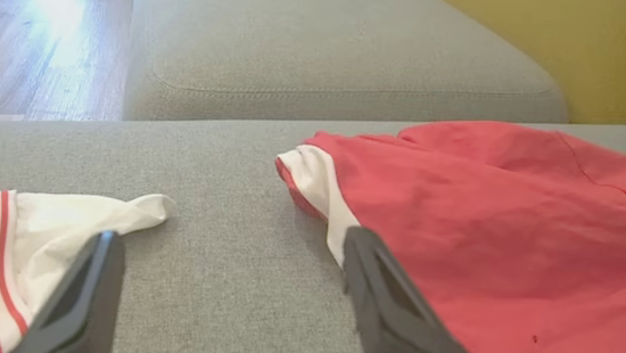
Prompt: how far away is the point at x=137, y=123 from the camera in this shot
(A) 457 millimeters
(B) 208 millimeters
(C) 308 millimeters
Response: (A)

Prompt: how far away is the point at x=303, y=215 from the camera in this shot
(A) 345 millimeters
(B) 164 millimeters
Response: (A)

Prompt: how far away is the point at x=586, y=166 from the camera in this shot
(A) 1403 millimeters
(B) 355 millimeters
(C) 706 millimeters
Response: (B)

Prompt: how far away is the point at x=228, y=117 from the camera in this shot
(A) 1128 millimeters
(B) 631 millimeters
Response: (B)

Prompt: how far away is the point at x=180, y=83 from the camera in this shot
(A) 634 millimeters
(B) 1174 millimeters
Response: (A)

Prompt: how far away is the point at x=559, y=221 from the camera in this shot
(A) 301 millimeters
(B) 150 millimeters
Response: (A)

